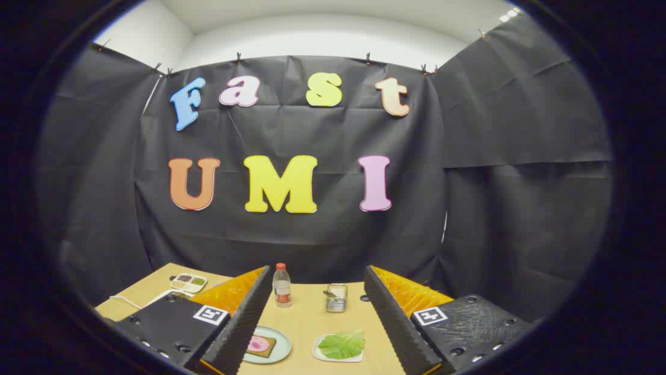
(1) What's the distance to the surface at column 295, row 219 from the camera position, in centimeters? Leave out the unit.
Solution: 92.3
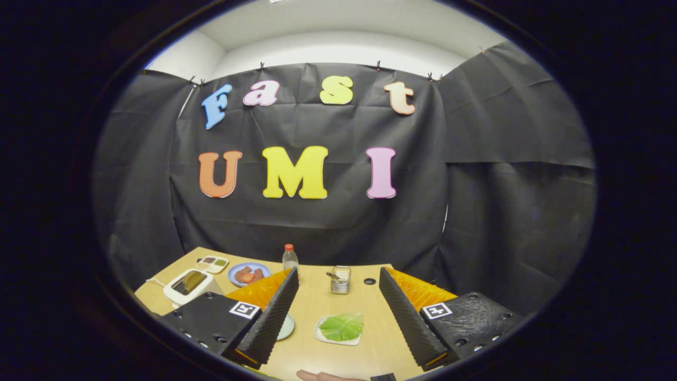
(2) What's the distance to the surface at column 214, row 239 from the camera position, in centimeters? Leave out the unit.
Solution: 81.4
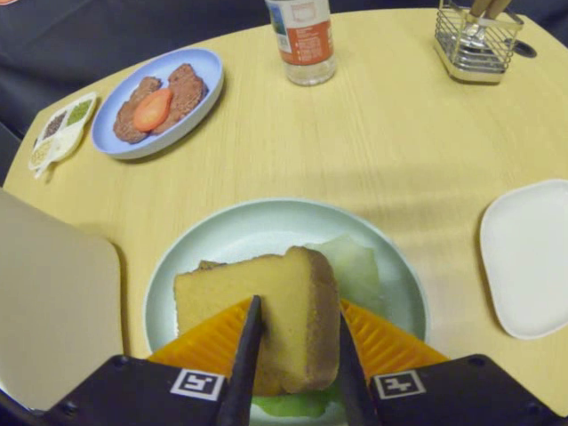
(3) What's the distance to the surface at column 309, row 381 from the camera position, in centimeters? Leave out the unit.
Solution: 10.4
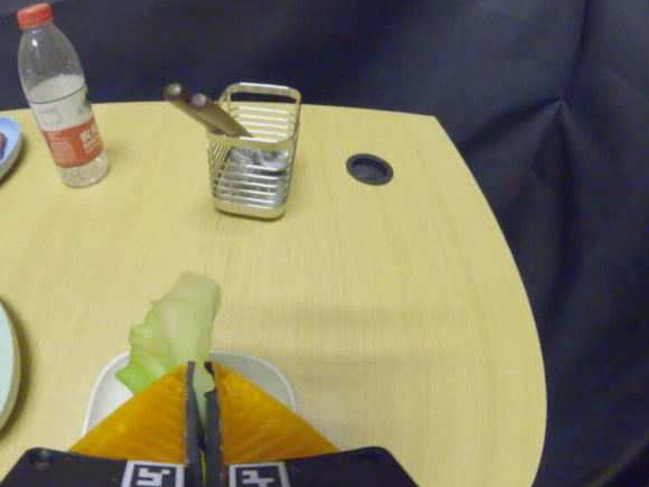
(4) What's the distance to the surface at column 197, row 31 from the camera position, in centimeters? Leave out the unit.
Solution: 47.6
